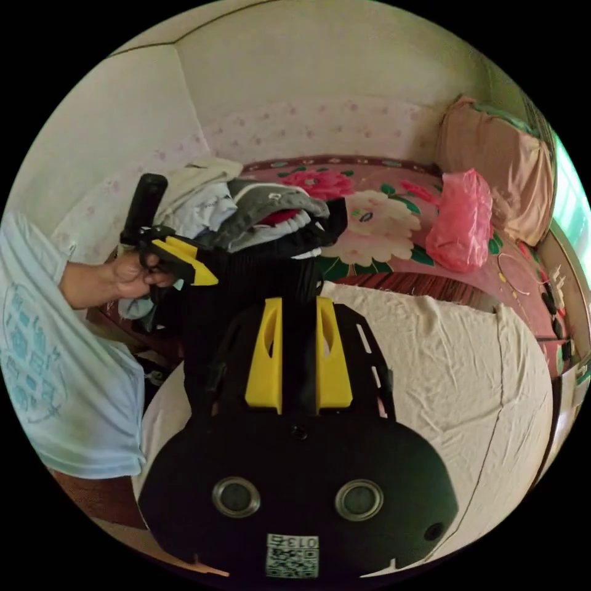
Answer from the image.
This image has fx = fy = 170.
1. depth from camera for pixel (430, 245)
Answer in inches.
21
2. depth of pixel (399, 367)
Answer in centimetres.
27
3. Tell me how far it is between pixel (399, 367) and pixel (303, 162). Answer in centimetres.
167
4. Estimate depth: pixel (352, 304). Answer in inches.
14
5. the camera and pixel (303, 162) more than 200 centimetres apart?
nope
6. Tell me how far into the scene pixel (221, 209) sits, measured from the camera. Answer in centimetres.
32
